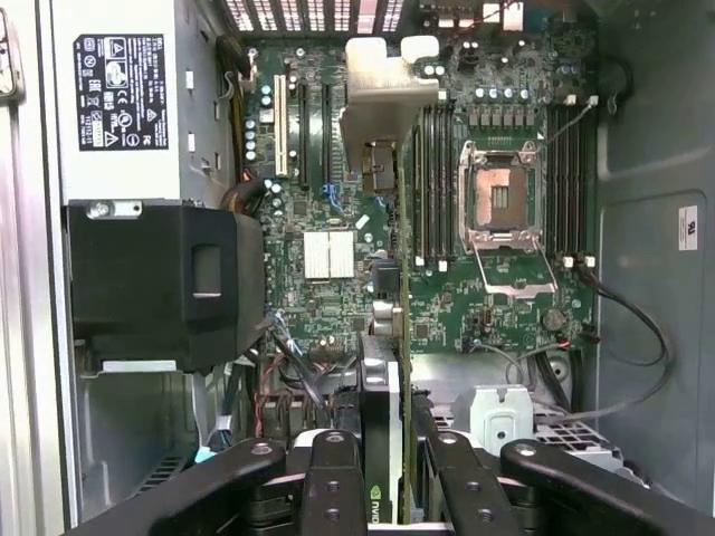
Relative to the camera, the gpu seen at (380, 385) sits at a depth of 5.1 inches.
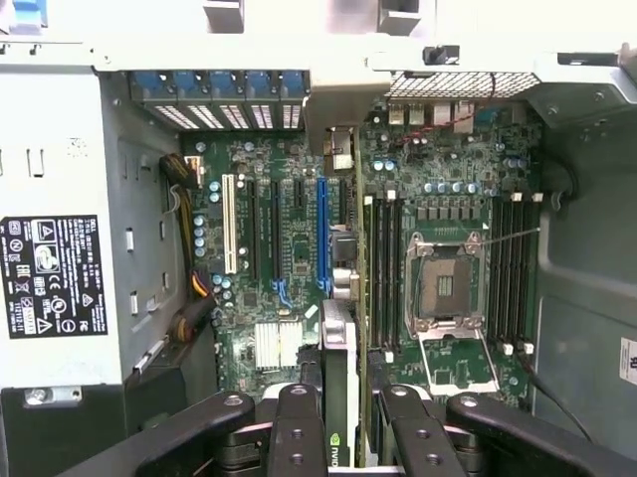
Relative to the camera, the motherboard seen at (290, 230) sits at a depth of 13.9 inches.
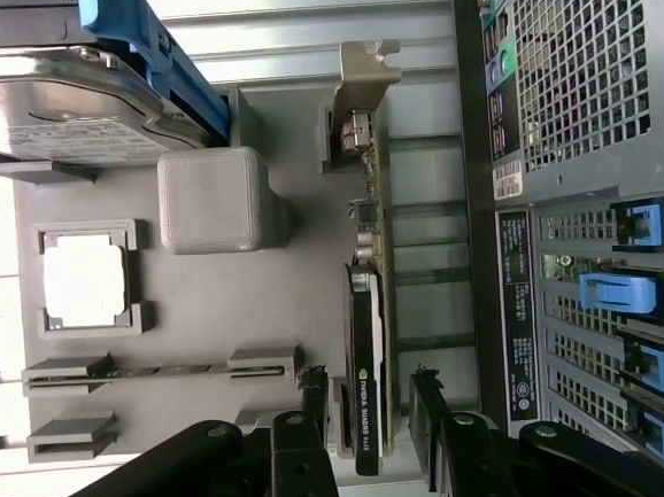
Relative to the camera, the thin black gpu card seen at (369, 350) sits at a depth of 7.4 inches.
